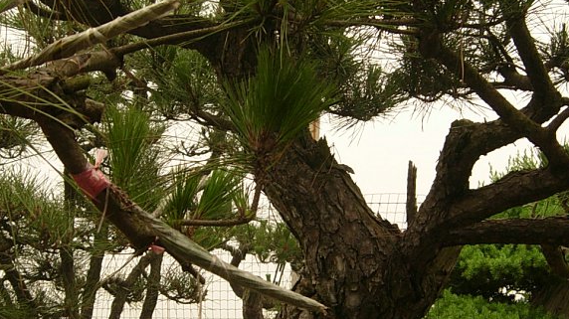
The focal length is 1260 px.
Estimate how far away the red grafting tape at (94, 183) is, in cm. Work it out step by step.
Opposite edges: (76, 174), (96, 199)
Actual span ≈ 3.5 cm
Span in pixels = √((96 - 76)² + (199 - 174)²) = 32 px
Distance from the camera = focal length · actual span / span in pixels = 1260 · 3.5 / 32 = 137.8 cm
